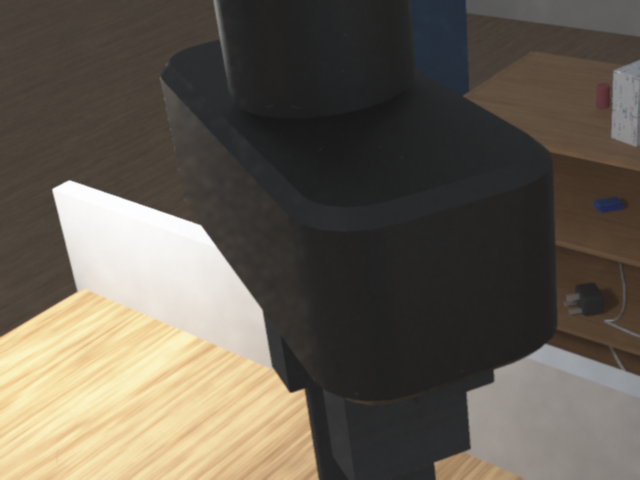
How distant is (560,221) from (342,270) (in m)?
1.37

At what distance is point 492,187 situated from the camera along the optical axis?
222 mm

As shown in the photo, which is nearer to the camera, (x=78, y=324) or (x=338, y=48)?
(x=338, y=48)

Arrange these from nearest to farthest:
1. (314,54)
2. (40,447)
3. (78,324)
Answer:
(314,54)
(40,447)
(78,324)

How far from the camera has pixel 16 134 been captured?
354.3 centimetres

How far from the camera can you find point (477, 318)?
233 mm

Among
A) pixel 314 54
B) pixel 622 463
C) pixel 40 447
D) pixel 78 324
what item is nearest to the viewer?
pixel 314 54

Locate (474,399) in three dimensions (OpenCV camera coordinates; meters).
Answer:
(0.108, 0.112, 0.770)

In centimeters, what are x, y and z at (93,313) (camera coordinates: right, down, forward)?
(-21.1, 6.9, 102.4)

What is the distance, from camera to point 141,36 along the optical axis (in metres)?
4.30

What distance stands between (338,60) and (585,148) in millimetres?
1227

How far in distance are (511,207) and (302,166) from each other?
0.05 metres

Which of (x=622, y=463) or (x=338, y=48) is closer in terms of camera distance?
(x=338, y=48)

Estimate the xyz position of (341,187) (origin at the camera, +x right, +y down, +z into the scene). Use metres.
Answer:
(0.004, -0.011, 0.226)

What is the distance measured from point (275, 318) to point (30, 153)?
3267 millimetres

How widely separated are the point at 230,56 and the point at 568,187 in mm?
1427

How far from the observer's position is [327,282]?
223 millimetres

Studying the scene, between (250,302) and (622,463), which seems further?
(250,302)

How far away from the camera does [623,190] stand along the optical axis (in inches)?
63.29

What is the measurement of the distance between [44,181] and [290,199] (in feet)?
10.12

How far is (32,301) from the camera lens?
2609 mm

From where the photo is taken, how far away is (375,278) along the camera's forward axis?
22.0 cm

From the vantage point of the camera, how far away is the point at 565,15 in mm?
3893
